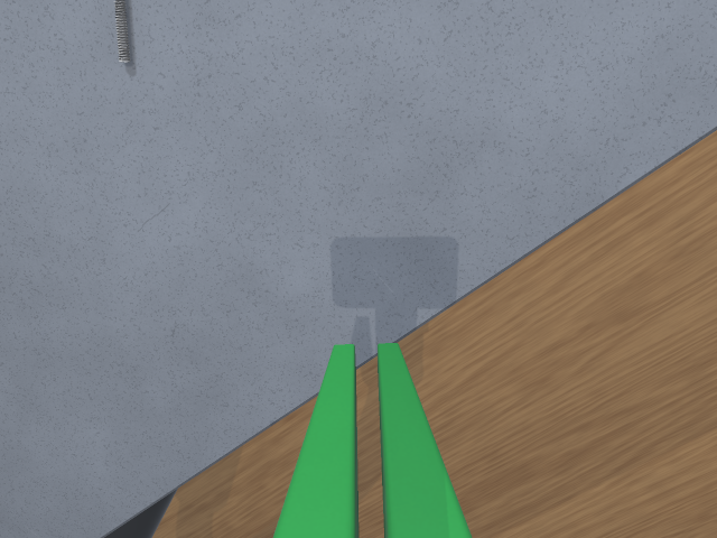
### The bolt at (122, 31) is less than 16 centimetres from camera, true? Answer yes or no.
No

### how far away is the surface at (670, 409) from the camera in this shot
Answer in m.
1.239 metres

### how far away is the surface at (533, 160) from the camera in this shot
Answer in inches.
8.5 inches

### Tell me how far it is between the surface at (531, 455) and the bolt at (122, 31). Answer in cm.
129.4 centimetres

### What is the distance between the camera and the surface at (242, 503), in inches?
59.1 inches

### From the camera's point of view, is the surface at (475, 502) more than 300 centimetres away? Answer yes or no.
No

